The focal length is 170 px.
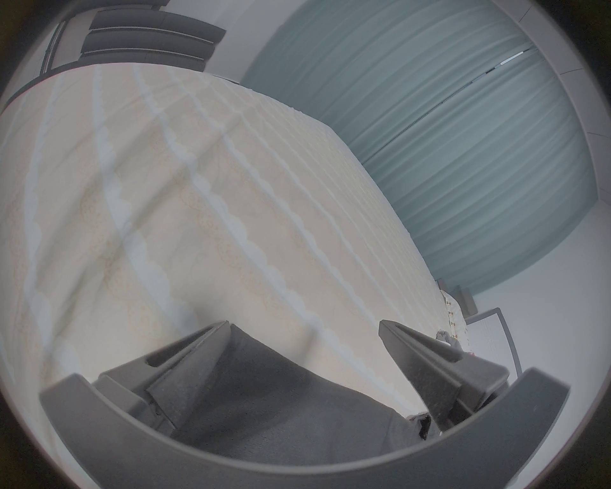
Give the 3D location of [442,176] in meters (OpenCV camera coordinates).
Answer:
(1.078, -0.532, 1.008)

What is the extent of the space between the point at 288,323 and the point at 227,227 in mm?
99

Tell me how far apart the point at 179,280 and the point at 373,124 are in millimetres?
1508

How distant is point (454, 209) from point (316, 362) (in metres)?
1.589

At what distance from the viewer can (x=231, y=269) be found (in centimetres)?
12.3

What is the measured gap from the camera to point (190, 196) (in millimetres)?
122

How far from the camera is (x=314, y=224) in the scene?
23.3 centimetres

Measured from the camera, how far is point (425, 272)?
31.93 inches

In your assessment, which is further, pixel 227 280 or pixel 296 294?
pixel 296 294

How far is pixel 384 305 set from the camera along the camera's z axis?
10.60 inches

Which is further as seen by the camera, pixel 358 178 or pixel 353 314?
pixel 358 178

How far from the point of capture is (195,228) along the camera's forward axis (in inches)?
4.55

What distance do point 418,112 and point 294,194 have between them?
1.428 meters

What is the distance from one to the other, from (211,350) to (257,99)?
1.828 feet

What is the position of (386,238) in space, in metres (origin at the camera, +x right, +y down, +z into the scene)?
(0.247, -0.018, 0.473)

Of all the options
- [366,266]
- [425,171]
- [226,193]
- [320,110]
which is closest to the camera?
[226,193]

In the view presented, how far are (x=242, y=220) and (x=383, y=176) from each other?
1.369m

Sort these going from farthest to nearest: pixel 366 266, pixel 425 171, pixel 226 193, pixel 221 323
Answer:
pixel 425 171
pixel 366 266
pixel 226 193
pixel 221 323

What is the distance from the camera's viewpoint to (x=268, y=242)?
161mm

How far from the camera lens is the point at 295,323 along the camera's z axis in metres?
0.138

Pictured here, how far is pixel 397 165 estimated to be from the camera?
112.9 cm

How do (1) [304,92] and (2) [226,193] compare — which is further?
(1) [304,92]

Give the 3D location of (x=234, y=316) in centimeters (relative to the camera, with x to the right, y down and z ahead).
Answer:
(-5.1, 5.2, 10.8)
